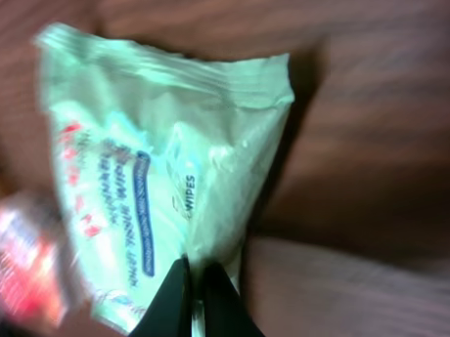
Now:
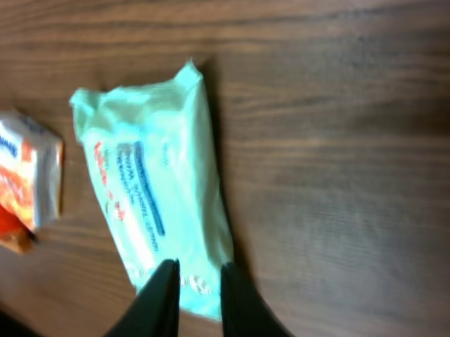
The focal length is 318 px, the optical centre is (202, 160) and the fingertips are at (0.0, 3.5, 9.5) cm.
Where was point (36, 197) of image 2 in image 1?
[61, 288]
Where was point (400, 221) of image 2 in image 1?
out of view
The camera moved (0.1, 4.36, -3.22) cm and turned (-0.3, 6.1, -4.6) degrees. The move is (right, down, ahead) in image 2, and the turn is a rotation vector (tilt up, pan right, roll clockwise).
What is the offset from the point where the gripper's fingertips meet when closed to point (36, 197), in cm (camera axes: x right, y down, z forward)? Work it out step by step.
In image 1: (61, 288)
Lens distortion: small
Corrected for the turn = (61, 288) rotated by (0.3, -6.1, 4.6) degrees = (8, 280)
Parallax in y = 280 - 197 = 83 px
Pixels from centre = 280 - 160 = 120 px
Depth = (focal length * move down - pixels from centre * move ahead) / parallax = (318 * 4.36 - 120 * (-3.22)) / 83 = (1386.48 - (-386.4)) / 83 = 1772.88 / 83 = 21.4 cm
Right of the camera = (x - centre x) * depth / focal length = (36 - 202) * 21.4 / 318 = -11.2 cm
Down from the camera = (y - centre y) * depth / focal length = (197 - 160) * 21.4 / 318 = 2.5 cm
From the fingertips = (right, down, depth) - fingertips = (-11.2, 2.5, 21.4) - (0.0, 3.5, 9.5) = (-11.2, -1.0, 11.9) cm
Would the fingertips close on that exact spot? no
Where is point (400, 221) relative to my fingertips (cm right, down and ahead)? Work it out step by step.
In image 1: out of view, so can't triangulate
Estimated depth ≈ 11.7 cm
Right of the camera = (x - centre x) * depth / focal length = (400 - 202) * 11.7 / 318 = 7.3 cm
Down from the camera = (y - centre y) * depth / focal length = (221 - 160) * 11.7 / 318 = 2.2 cm
From the fingertips = (right, down, depth) - fingertips = (7.3, 2.2, 11.7) - (0.0, 3.5, 9.5) = (7.3, -1.3, 2.2) cm
Would the fingertips close on that exact spot? no
